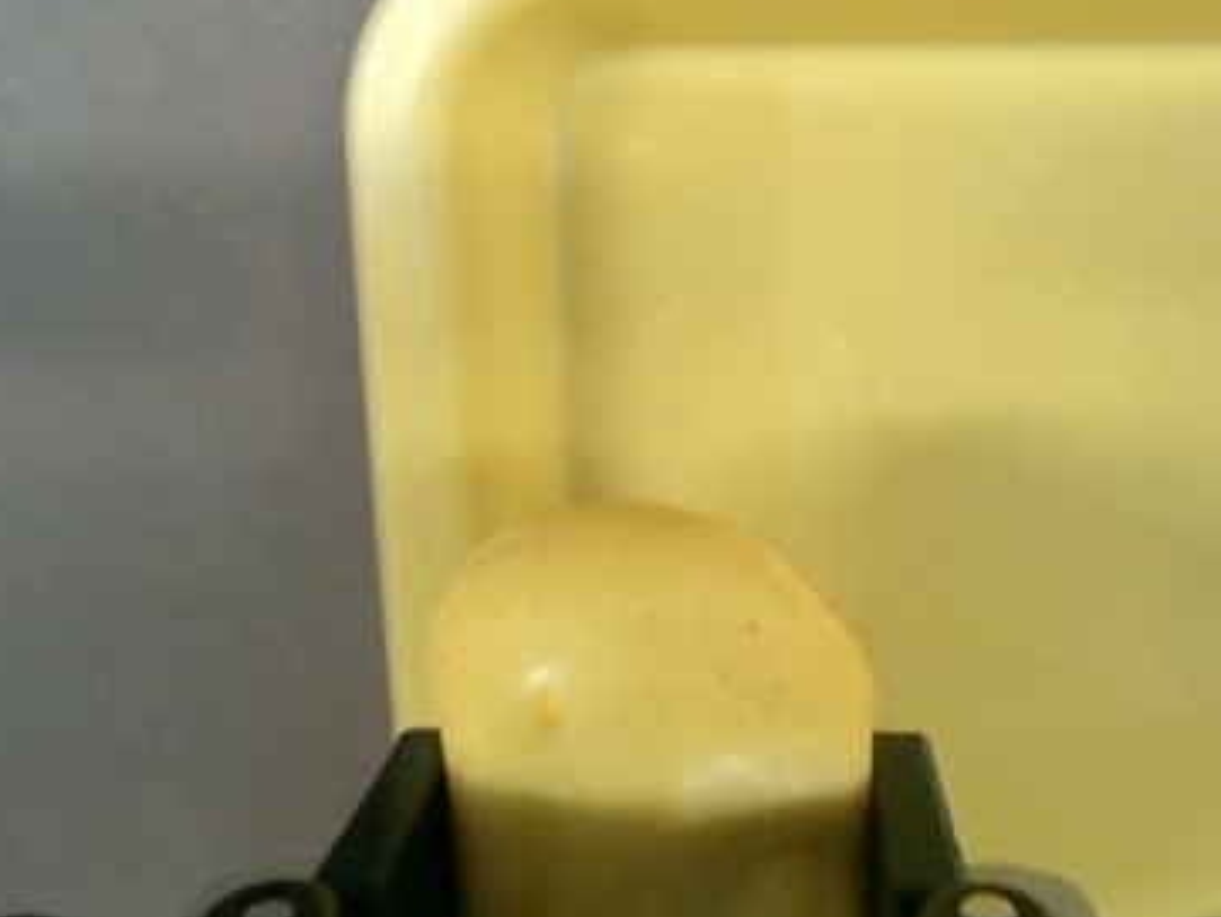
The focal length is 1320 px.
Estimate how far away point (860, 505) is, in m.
0.227
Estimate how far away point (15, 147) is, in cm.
23.2
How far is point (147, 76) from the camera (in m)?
0.227
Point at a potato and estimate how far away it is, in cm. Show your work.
Location: (651, 796)
Endpoints: (454, 830), (867, 830)
Size in the image = 867 - 454 = 413 px
Actual size: about 4.3 cm
Distance from the camera = focal length * actual size / size in the image = 1320 * 4.3 / 413 = 13.7 cm
